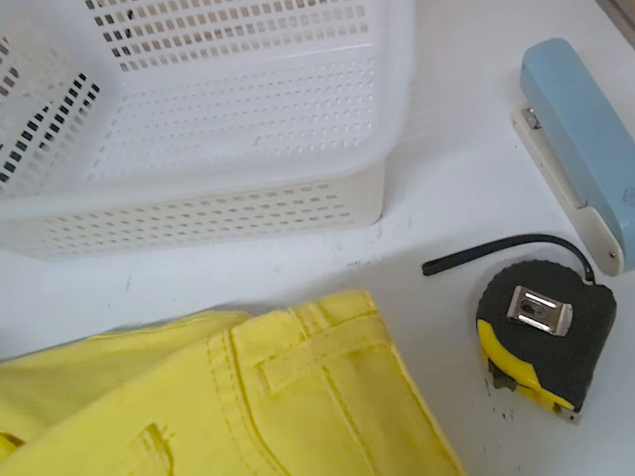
The spot at pixel column 7, row 202 or the spot at pixel column 149, row 243, which one's closer? Reply in plain English.
Answer: From the camera's viewpoint, the closer of the spot at pixel column 149, row 243 and the spot at pixel column 7, row 202 is the spot at pixel column 7, row 202.
Give the 3D distance separating the spot at pixel column 166, row 198 and the spot at pixel column 370, row 228. Reply in plain English.
Answer: Straight-line distance, the spot at pixel column 166, row 198 to the spot at pixel column 370, row 228: 13.3 cm.
camera to the spot at pixel column 533, row 206 distance pls
Reply in plain English.
Answer: The range from the camera to the spot at pixel column 533, row 206 is 30.6 cm.
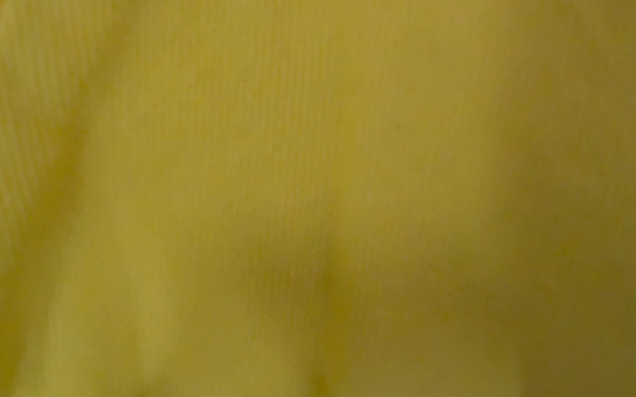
Give the 3D distance separating the spot at pixel column 482, row 392 and the spot at pixel column 310, row 190. Reply in plain English.
Answer: Straight-line distance, the spot at pixel column 482, row 392 to the spot at pixel column 310, row 190: 4.4 cm.
camera to the spot at pixel column 434, row 48 distance pls
Reply in plain English.
Answer: The range from the camera to the spot at pixel column 434, row 48 is 7.4 cm.
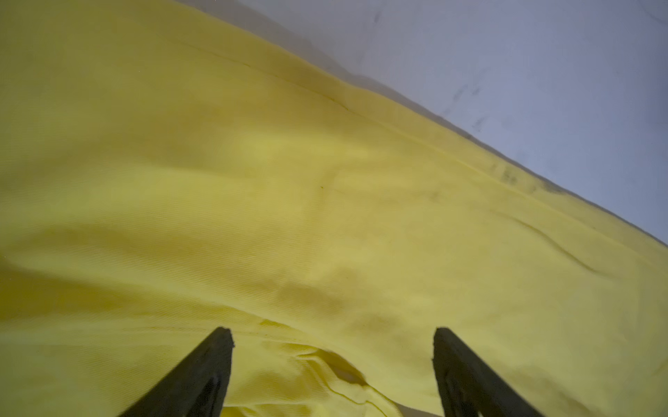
Give the 3D distance separating the spot at pixel column 159, row 332 and the spot at pixel column 593, row 348. Reply in plain English.
Answer: Straight-line distance, the spot at pixel column 159, row 332 to the spot at pixel column 593, row 348: 39.9 cm.
camera to the spot at pixel column 526, row 225 distance pls
Reply in plain English.
Answer: The range from the camera to the spot at pixel column 526, row 225 is 19.1 cm.
